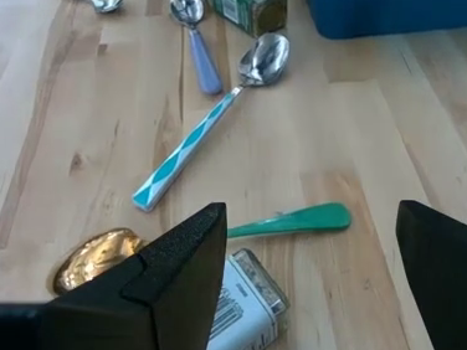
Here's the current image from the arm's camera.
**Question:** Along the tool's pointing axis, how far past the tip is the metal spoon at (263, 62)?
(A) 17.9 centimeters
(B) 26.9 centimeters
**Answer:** B

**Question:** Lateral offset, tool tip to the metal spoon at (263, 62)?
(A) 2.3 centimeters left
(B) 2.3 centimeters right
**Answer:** A

